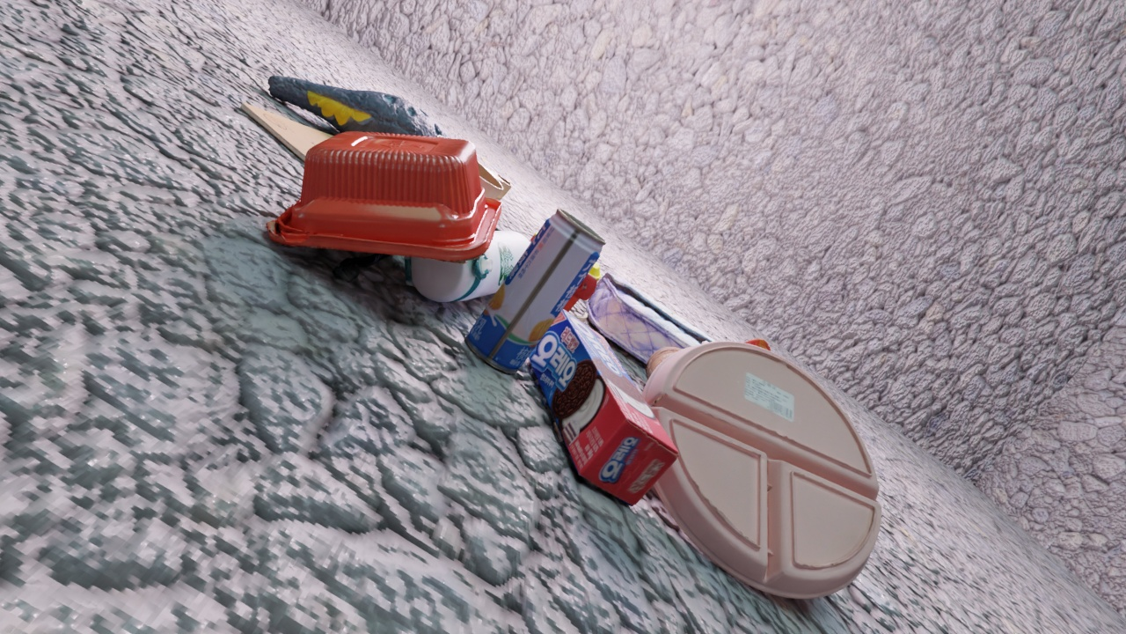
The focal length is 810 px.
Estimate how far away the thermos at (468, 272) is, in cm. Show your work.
Edge pixels: (405, 278), (530, 241)
True size parallel to the image plane ≈ 12.6 cm
Size in the image = √((530 − 405)² + (278 − 241)²) = 130 px
Distance = focal length × true size / size in the image = 810 × 12.6 / 130 = 78.5 cm
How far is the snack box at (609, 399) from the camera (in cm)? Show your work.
Edge pixels: (546, 331), (646, 492)
True size parallel to the image plane ≈ 15.4 cm
Size in the image = √((646 − 546)² + (492 − 331)²) = 190 px
Distance = focal length × true size / size in the image = 810 × 15.4 / 190 = 65.7 cm
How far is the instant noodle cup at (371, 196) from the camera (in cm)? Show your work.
Edge pixels: (269, 221), (490, 244)
True size parallel to the image plane ≈ 17.7 cm
Size in the image = √((490 − 269)² + (244 − 221)²) = 222 px
Distance = focal length × true size / size in the image = 810 × 17.7 / 222 = 64.6 cm
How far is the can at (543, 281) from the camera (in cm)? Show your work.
Edge pixels: (583, 223), (486, 362)
True size parallel to the image plane ≈ 14.0 cm
Size in the image = √((583 − 486)² + (362 − 223)²) = 169 px
Distance = focal length × true size / size in the image = 810 × 14.0 / 169 = 67.1 cm
